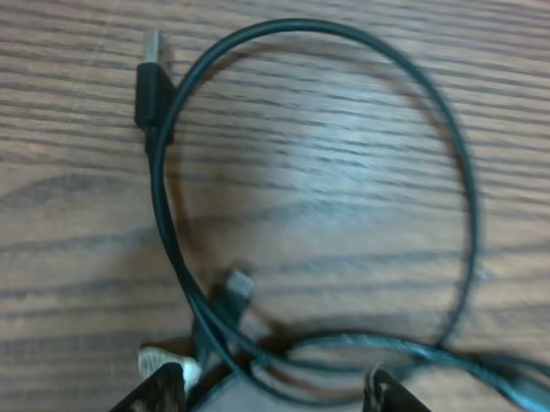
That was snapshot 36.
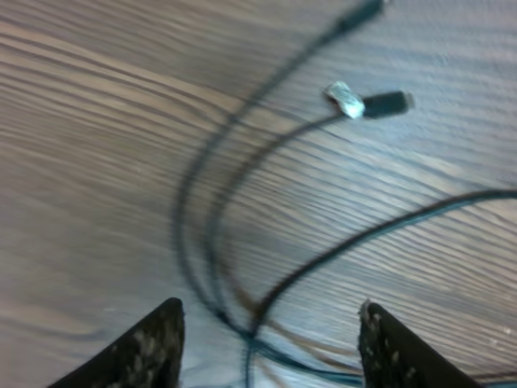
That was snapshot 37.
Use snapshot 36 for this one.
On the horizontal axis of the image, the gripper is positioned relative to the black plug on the right.
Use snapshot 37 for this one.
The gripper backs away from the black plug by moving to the left.
